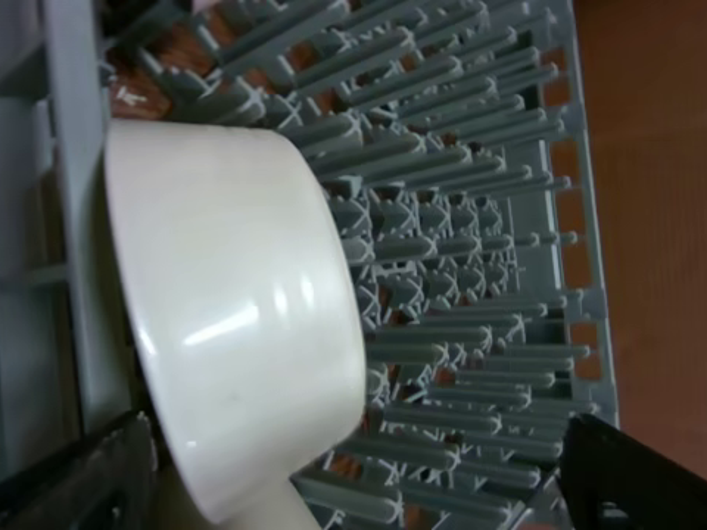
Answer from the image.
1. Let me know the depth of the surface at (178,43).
22.5cm
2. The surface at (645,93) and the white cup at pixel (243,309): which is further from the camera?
the surface at (645,93)
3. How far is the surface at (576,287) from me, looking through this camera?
46.9cm
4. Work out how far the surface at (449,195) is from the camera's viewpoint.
41.6cm
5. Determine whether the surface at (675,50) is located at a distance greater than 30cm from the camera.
yes
